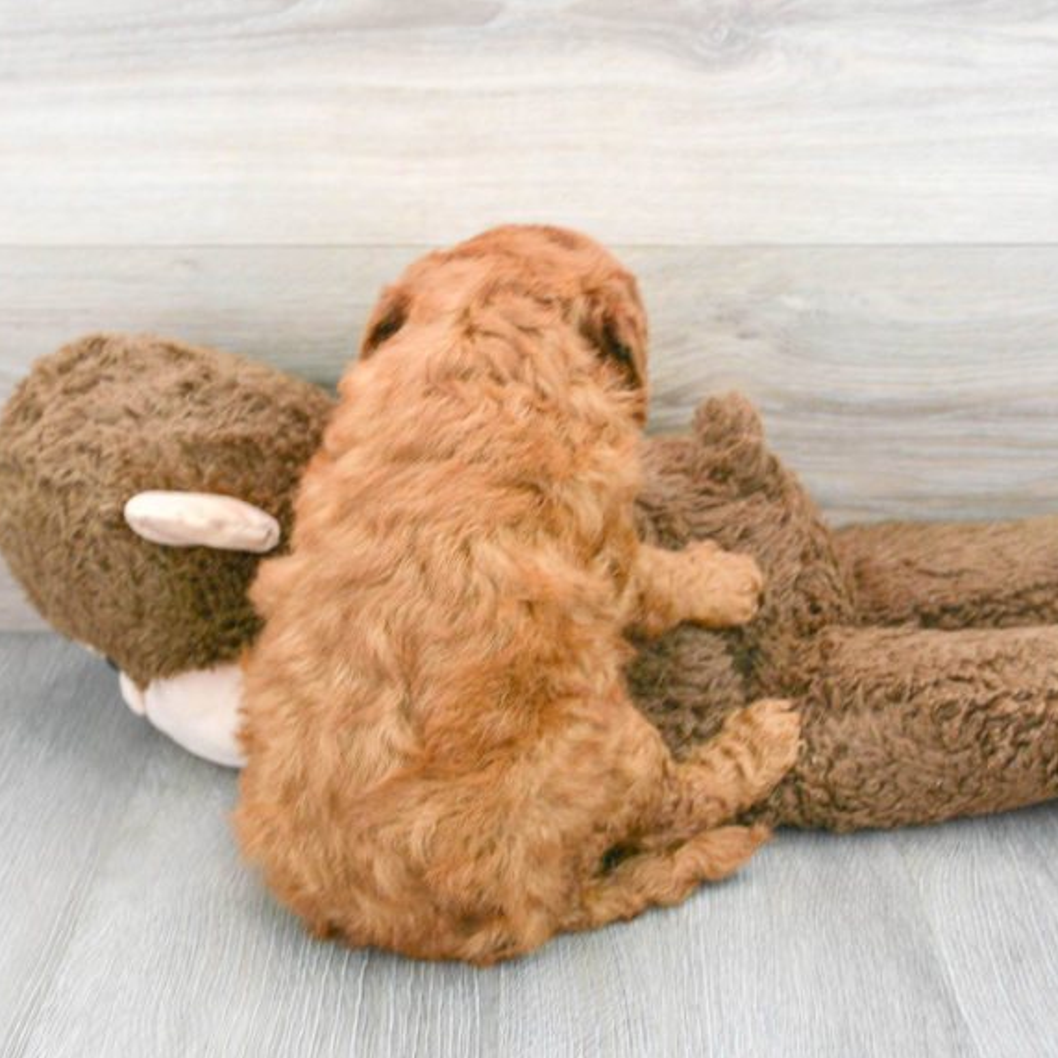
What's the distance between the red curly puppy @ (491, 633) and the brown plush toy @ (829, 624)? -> 21.5 centimetres or so.
